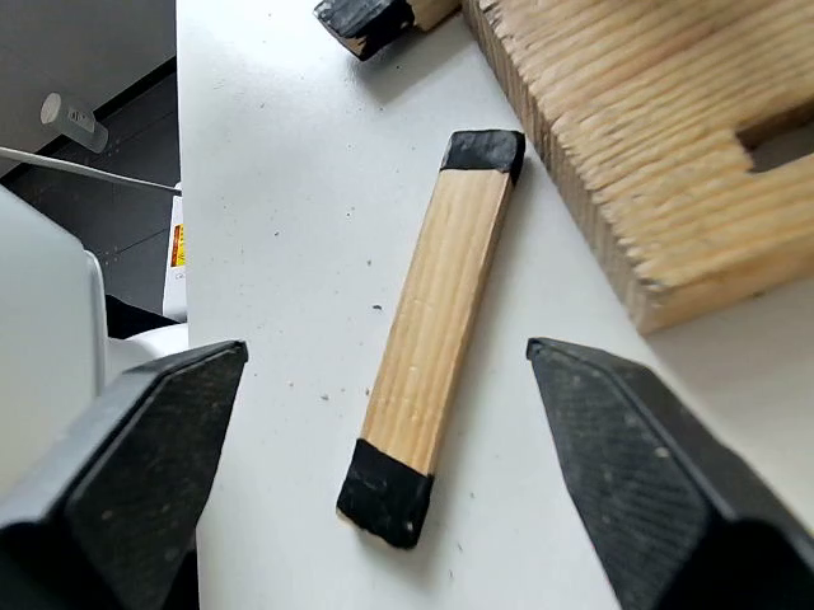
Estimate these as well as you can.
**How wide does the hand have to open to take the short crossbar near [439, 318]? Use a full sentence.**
Width-wise, the short crossbar near [439, 318] comes in at 2.7 cm.

